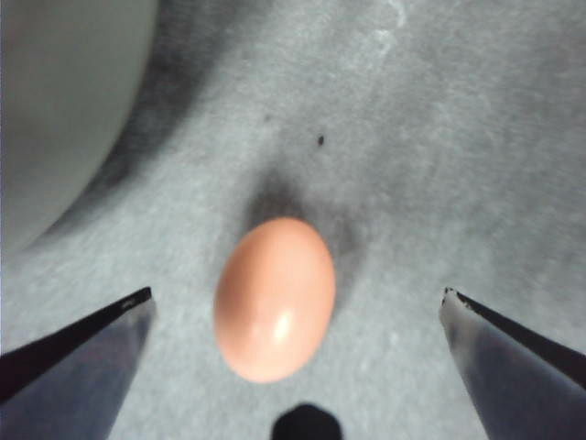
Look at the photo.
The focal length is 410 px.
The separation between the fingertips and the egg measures 0.010 m.
